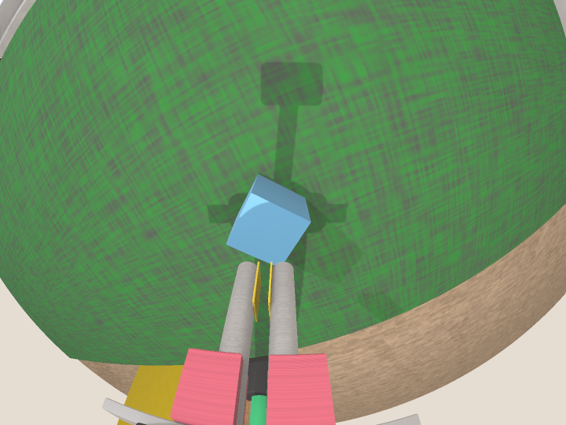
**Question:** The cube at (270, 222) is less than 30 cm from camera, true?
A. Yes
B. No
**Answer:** A

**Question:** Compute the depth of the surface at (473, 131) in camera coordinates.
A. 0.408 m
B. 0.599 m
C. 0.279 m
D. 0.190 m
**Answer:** D

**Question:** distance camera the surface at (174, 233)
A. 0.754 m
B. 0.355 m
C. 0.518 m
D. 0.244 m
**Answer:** D

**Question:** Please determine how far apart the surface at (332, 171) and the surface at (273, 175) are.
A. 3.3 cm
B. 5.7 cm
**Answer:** B

